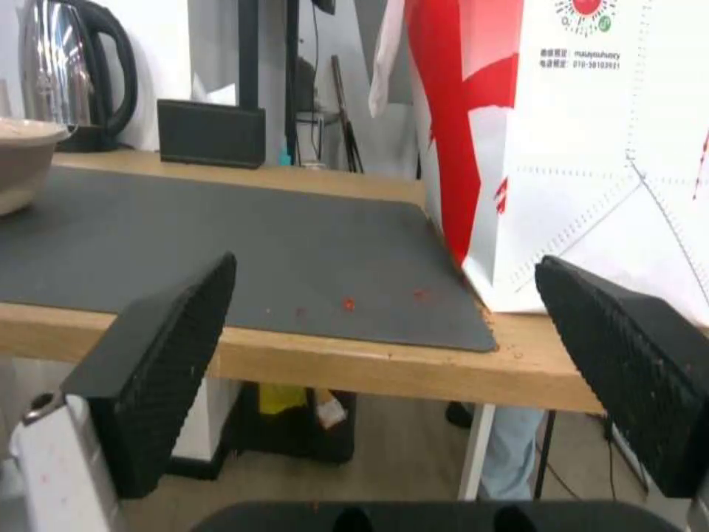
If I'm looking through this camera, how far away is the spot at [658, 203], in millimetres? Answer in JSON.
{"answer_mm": 268}
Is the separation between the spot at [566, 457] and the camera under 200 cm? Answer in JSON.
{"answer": true}
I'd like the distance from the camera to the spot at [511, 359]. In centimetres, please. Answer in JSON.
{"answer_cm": 23.5}
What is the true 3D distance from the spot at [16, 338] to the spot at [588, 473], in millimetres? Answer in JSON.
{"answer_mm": 1643}
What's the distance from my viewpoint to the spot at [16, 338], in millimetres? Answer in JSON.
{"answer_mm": 233}
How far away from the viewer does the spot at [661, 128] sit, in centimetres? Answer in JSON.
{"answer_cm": 26.0}
